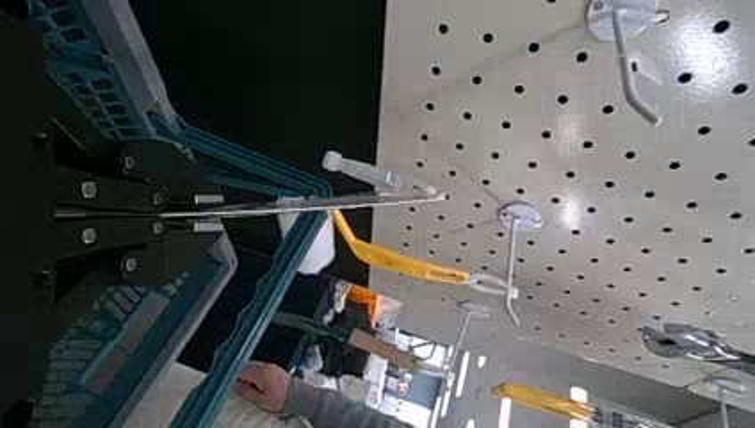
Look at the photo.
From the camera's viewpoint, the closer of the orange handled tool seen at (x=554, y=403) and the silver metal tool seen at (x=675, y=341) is the silver metal tool.
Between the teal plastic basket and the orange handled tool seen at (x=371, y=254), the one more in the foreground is the teal plastic basket.
